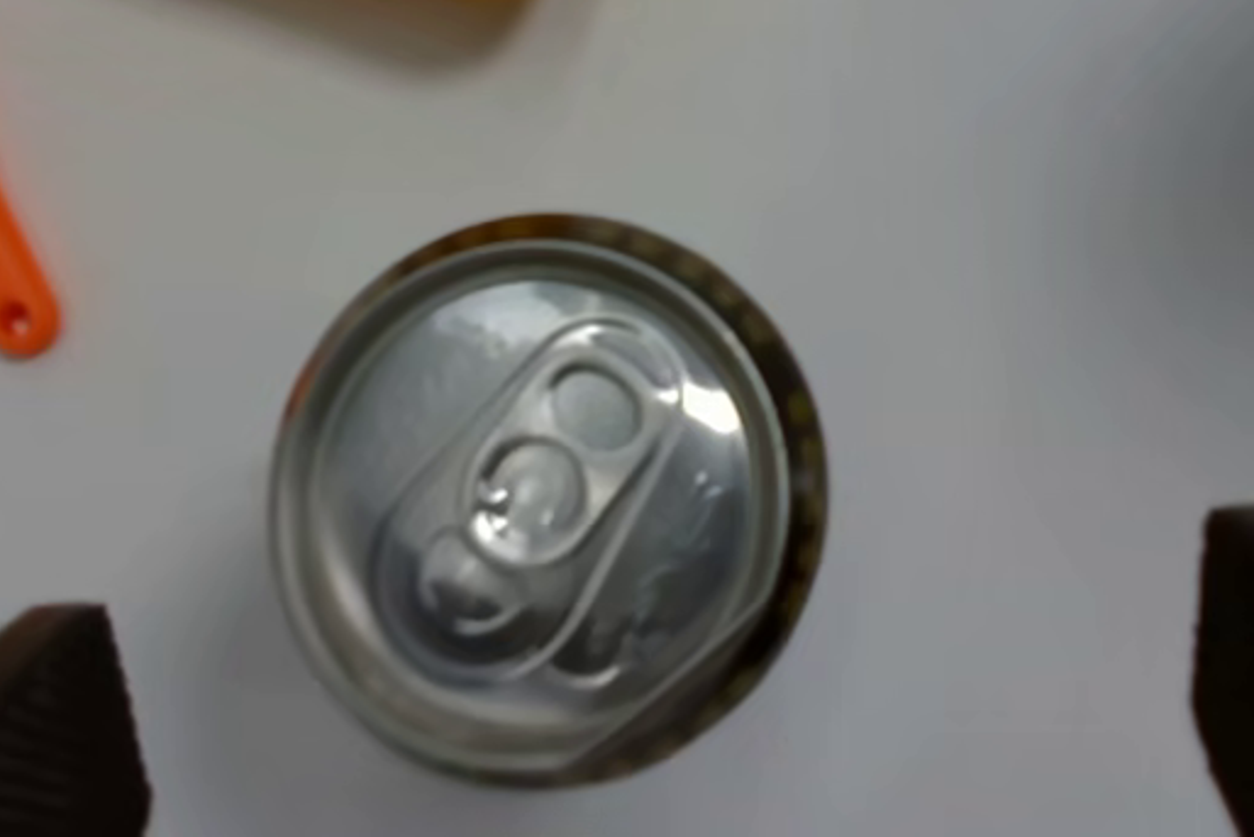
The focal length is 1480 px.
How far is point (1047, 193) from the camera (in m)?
0.264
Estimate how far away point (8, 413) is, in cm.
27.0
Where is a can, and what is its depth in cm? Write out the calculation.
Location: (547, 494)
Endpoints: (548, 215), (548, 784)
Size in pixels = 784 - 215 = 569 px
Physical size ≈ 5.9 cm
Distance = focal length · physical size / size in pixels = 1480 · 5.9 / 569 = 15.3 cm
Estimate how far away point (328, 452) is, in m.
0.159
